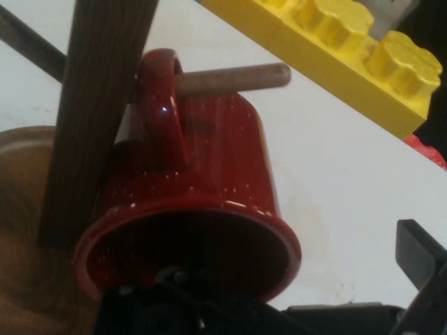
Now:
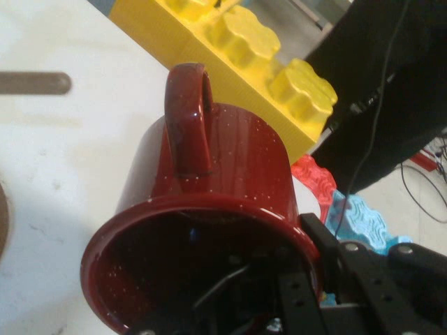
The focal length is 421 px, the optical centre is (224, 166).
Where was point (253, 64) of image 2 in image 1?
[348, 42]
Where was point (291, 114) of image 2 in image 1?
[394, 90]
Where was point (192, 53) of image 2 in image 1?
[282, 40]
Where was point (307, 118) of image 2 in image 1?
[413, 92]
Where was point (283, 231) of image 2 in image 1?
moved
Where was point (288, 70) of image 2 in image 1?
[386, 44]
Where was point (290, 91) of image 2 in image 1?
[392, 65]
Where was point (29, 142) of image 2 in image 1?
hidden
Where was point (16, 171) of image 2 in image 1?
hidden
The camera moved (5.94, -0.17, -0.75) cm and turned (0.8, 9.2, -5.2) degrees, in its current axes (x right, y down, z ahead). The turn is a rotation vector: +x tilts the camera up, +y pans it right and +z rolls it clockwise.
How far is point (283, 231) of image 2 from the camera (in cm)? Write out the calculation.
Same point in image 1: it moved, so can't triangulate
Depth ≈ 14.0 cm
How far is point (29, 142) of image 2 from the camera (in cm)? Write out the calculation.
Same point in image 1: hidden, so can't triangulate
Depth ≈ 34.0 cm
